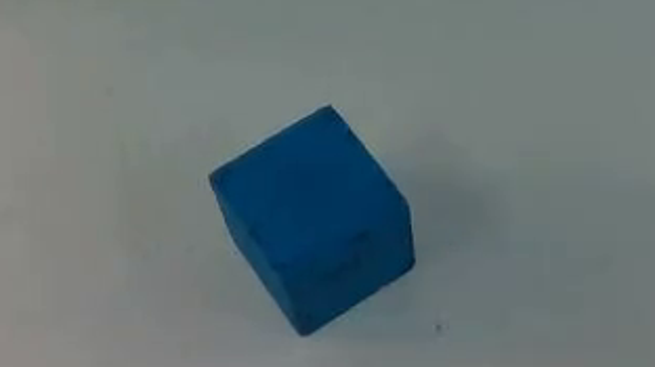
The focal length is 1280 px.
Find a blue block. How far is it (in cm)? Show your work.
Location: (313, 219)
Opposite edges: (267, 139), (368, 296)
Size in the image = sqrt((368 - 267)^2 + (296 - 139)^2) = 187 px
Physical size ≈ 6.6 cm
Distance from the camera = focal length * physical size / size in the image = 1280 * 6.6 / 187 = 45.2 cm
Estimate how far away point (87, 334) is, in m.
0.454
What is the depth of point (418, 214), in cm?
47.0
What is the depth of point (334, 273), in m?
0.422
